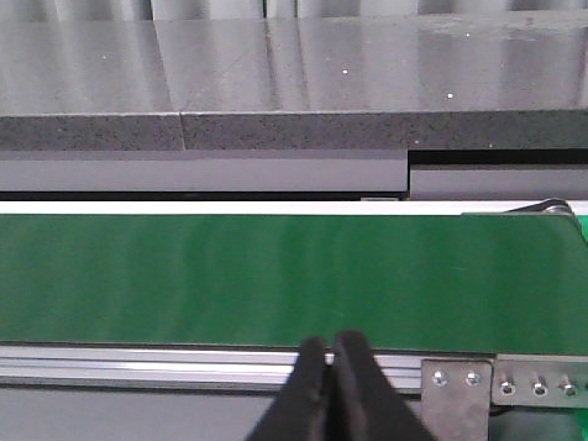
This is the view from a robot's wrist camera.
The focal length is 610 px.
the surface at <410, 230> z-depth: 16 in
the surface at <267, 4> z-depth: 49 in
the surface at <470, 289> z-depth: 13 in
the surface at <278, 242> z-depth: 16 in
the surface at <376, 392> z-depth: 4 in
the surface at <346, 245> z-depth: 15 in
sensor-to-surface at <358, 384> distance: 4 in
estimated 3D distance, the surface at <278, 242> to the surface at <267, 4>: 38 in
